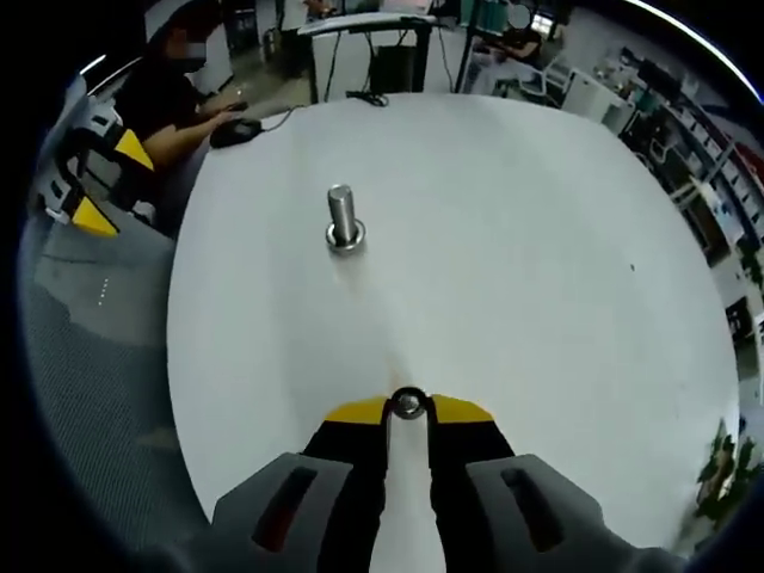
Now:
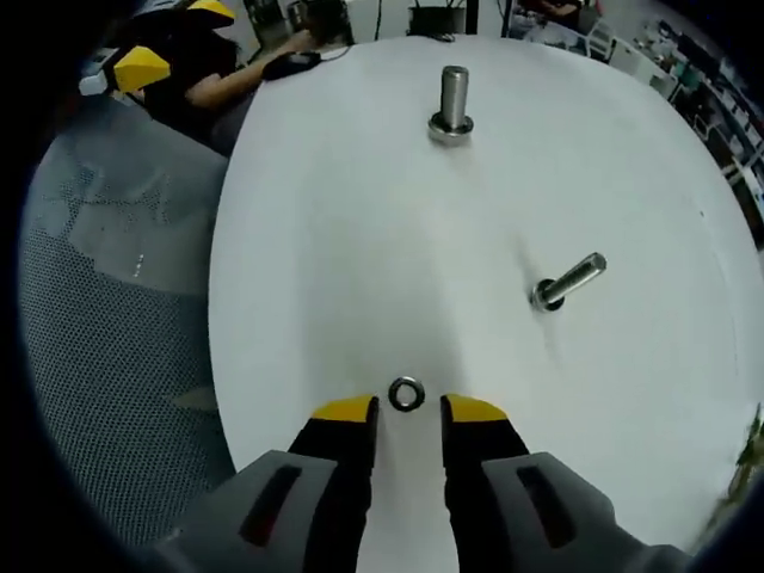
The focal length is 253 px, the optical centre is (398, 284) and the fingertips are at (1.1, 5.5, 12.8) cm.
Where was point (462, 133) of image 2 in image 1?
[355, 244]
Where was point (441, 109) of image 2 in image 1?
[335, 224]
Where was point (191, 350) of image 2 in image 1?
[150, 396]
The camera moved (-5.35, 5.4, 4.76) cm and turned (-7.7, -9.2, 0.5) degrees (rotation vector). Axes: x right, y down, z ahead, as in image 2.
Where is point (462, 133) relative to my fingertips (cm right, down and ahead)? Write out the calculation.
Same point in image 1: (355, 244)
Lens distortion: too large to triangulate
Estimated depth ≈ 16.4 cm
Right of the camera ≈ 4.9 cm
Down from the camera ≈ -11.6 cm
Offset = (right, down, depth) - fingertips = (4.9, -11.6, 16.4) - (1.1, 5.5, 12.8) = (3.8, -17.1, 3.6) cm
Would closing now pinch that exact spot? no
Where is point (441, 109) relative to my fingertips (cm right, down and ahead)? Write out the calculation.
Same point in image 1: (335, 224)
Lens distortion: too large to triangulate
Estimated depth ≈ 15.6 cm
Right of the camera ≈ 3.2 cm
Down from the camera ≈ -13.3 cm
Offset = (right, down, depth) - fingertips = (3.2, -13.3, 15.6) - (1.1, 5.5, 12.8) = (2.1, -18.8, 2.8) cm
Would closing now pinch that exact spot? no
